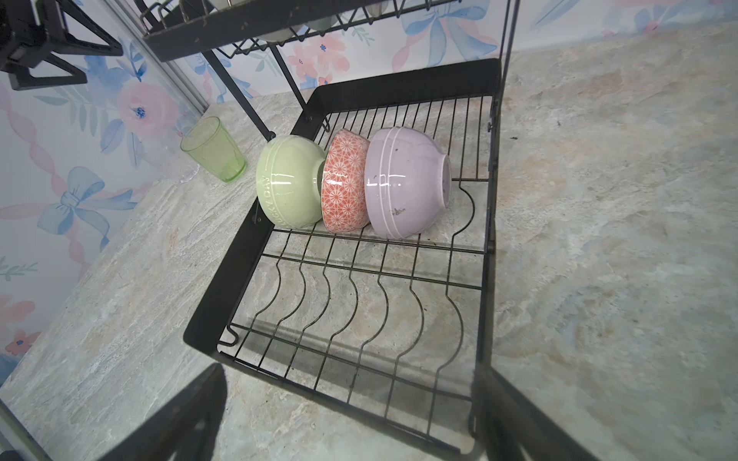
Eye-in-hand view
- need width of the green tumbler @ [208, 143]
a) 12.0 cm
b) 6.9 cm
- b
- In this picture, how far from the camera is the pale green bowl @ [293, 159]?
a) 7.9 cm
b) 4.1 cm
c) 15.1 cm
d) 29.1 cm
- d
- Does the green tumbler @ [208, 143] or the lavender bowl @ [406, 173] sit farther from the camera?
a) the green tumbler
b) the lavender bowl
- a
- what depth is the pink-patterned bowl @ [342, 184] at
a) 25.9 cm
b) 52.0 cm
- a
